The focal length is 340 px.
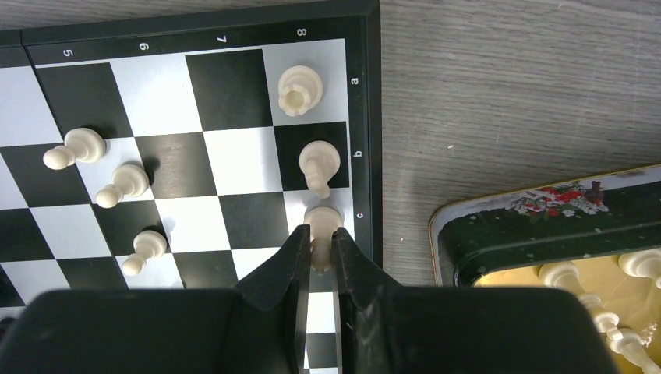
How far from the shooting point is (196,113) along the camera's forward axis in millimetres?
145

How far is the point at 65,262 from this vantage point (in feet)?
0.591

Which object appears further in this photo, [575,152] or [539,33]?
[575,152]

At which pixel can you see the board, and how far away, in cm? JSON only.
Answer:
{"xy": [234, 77], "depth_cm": 13.8}

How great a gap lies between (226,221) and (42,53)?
0.334ft

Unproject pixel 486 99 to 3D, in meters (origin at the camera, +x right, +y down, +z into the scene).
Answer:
(0.074, -0.043, 0.156)

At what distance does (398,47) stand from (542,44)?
63 mm

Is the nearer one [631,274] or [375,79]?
[375,79]

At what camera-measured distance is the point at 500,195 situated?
0.571 feet

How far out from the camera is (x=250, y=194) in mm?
161

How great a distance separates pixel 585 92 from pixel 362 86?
106 mm

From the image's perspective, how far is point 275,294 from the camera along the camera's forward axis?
7.3 cm

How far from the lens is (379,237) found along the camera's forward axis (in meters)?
0.171

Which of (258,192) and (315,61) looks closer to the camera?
(315,61)

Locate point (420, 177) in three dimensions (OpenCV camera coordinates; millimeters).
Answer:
(48, -7, 174)

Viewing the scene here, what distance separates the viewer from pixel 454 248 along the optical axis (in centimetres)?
15.3

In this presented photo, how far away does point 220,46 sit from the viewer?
133mm

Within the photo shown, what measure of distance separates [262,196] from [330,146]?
0.138 feet
